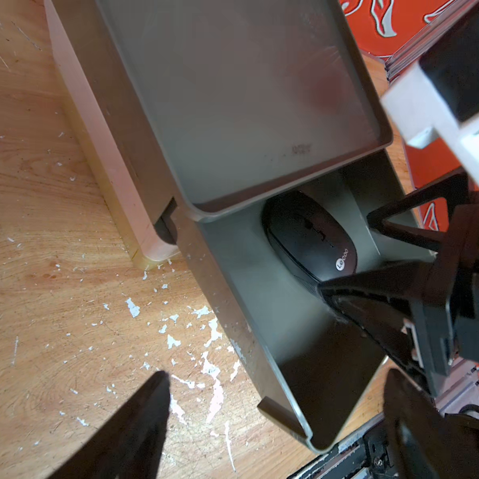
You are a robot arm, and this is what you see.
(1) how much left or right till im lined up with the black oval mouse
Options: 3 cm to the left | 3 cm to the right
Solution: 3 cm to the right
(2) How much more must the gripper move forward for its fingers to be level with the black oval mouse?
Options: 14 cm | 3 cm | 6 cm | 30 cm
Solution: 14 cm
